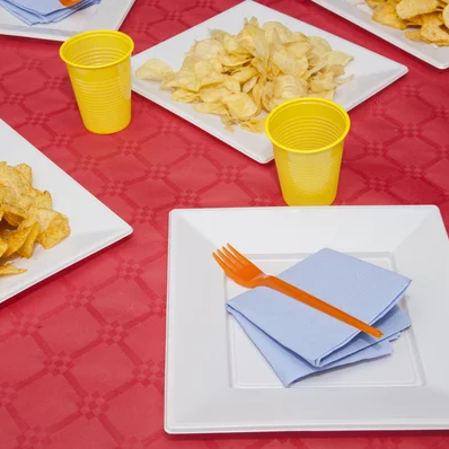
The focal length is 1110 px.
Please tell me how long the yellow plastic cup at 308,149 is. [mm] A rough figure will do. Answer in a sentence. The longest side of the yellow plastic cup at 308,149 is approximately 98 mm.
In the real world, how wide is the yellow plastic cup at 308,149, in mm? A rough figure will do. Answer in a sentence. The estimated width of the yellow plastic cup at 308,149 is 64 mm.
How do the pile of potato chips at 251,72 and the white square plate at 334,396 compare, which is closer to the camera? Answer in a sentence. Weighing the pile of potato chips at 251,72 against the white square plate at 334,396 for camera distance, the nearer is the white square plate.
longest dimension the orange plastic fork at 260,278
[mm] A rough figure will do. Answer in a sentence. The span of the orange plastic fork at 260,278 along its longest direction is 163 mm.
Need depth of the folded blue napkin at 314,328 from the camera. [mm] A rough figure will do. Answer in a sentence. The picture puts the folded blue napkin at 314,328 at a depth of 884 mm.
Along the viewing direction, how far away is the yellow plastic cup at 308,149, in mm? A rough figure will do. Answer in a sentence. In this image, the depth of the yellow plastic cup at 308,149 is roughly 1053 mm.
